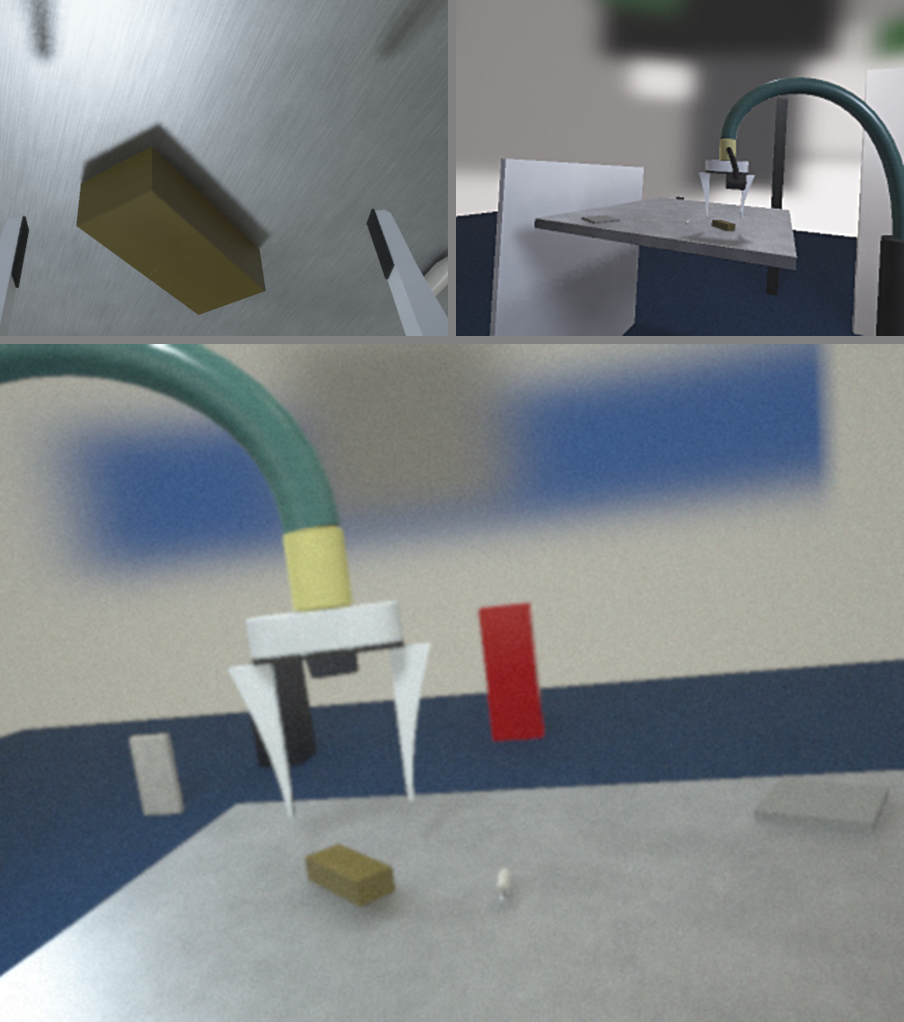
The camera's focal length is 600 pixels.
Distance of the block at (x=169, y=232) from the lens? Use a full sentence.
The estimated depth of the block at (x=169, y=232) from the camera is 19.0 cm.
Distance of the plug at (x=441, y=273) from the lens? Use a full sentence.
The estimated depth of the plug at (x=441, y=273) from the camera is 24.3 cm.
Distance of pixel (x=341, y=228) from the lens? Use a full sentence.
The estimated depth of pixel (x=341, y=228) from the camera is 22.7 cm.
